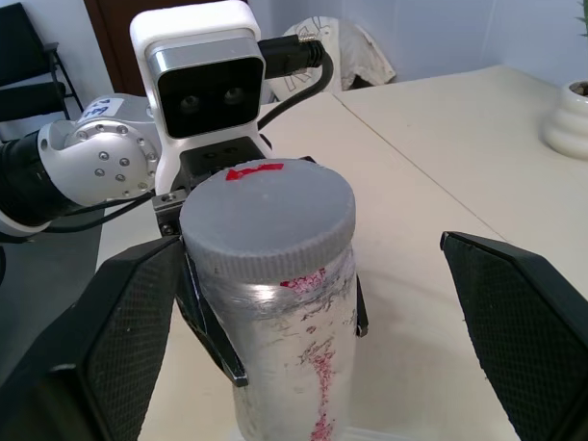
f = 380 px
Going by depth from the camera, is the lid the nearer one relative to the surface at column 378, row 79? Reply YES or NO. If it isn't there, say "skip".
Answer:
YES
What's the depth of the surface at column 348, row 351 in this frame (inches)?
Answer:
That's 5.1 in.
